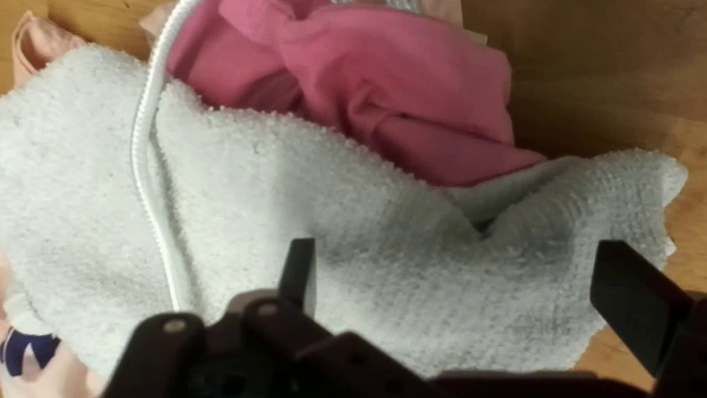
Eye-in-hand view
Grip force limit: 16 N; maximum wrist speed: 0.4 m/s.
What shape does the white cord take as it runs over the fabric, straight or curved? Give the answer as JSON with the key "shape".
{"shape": "curved"}
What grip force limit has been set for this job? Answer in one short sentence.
The grip force limit is 16 N.
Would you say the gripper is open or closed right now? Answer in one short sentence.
The gripper is open.
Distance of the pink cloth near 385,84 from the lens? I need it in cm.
The depth is 16.9 cm.
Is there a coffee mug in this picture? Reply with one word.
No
